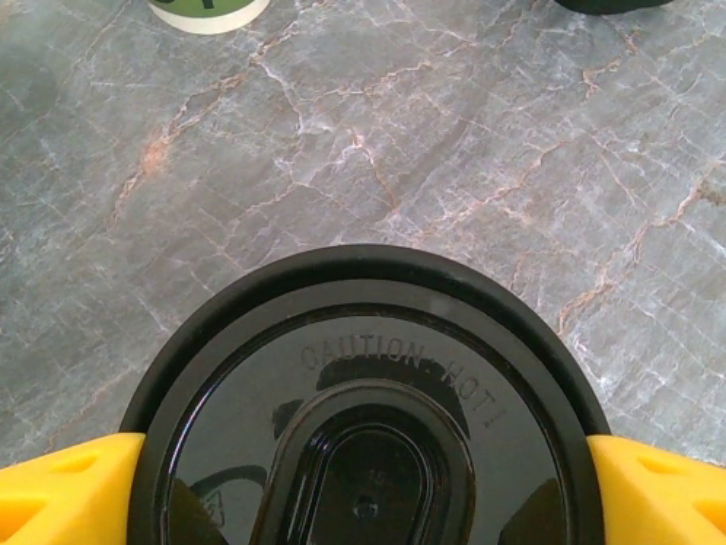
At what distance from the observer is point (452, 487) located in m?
0.084

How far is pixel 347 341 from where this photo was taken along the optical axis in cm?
9.0

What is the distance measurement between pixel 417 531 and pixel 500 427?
0.019 meters

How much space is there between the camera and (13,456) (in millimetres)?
201

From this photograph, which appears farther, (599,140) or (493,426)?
(599,140)

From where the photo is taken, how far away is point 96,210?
0.227 m

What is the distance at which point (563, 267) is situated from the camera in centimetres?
23.2

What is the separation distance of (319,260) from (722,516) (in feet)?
0.216

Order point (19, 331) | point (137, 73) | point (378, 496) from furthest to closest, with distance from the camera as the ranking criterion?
point (137, 73), point (19, 331), point (378, 496)

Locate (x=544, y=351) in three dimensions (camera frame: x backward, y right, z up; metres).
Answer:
(-0.094, 0.030, -0.013)

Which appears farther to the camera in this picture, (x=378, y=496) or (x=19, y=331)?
(x=19, y=331)

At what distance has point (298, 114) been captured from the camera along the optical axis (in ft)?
0.798

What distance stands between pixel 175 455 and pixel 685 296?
217mm

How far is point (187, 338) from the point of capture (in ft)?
0.304

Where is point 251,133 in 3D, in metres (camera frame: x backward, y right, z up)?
(-0.239, -0.047, 0.059)

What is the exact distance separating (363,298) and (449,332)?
1.5cm

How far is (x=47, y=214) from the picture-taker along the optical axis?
22.5 cm
